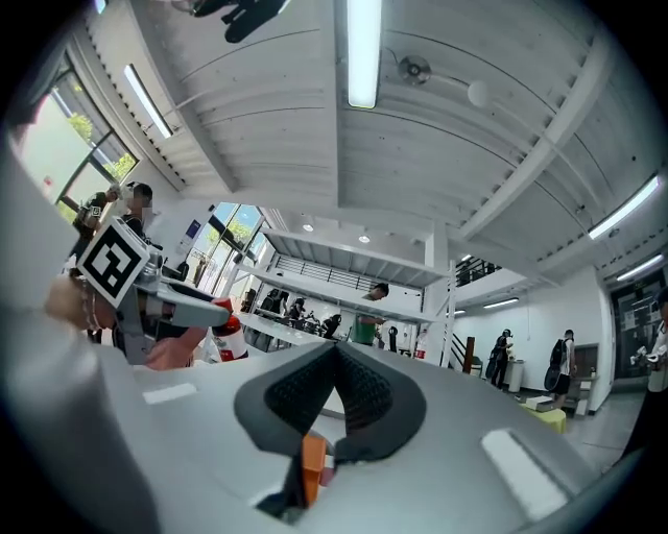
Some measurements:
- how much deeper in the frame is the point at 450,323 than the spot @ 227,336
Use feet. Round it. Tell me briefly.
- by 3 feet
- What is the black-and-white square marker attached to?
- Another handheld gripper device
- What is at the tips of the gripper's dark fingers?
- An orange object
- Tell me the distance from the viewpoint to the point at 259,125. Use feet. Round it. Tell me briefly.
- About 4 feet.
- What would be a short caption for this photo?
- Gripper's view of a busy, high-ceilinged workspace
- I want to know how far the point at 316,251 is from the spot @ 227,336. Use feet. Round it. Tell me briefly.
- roughly 5 feet
